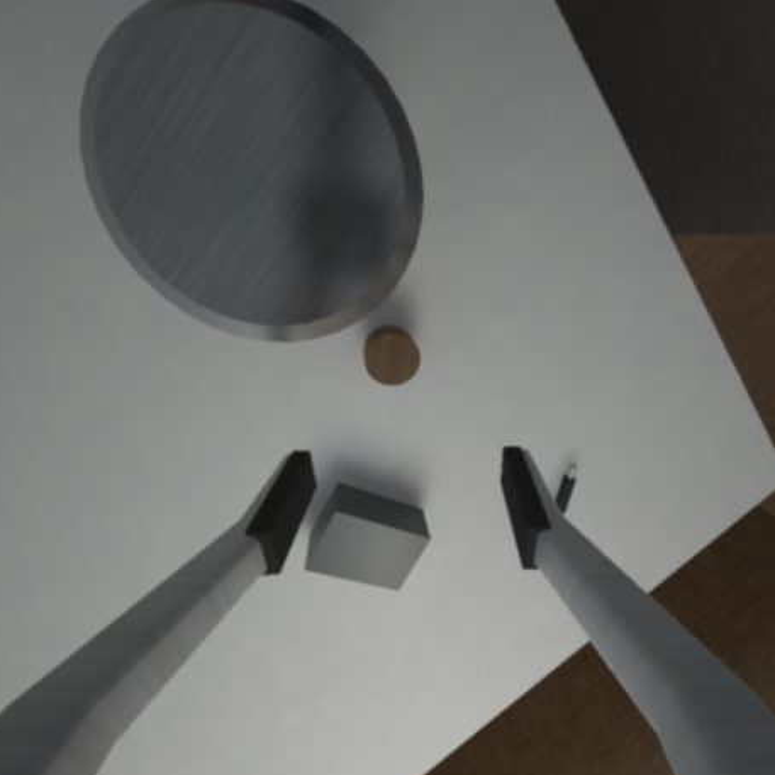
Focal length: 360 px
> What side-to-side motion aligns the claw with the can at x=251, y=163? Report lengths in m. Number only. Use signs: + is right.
-0.019
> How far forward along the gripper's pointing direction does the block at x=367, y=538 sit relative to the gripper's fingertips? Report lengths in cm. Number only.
5.6
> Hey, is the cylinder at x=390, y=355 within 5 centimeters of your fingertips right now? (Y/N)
N
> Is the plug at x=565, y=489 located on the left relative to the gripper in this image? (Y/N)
N
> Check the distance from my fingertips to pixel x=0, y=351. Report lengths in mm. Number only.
203
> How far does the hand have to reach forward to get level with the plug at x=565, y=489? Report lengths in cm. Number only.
10.4
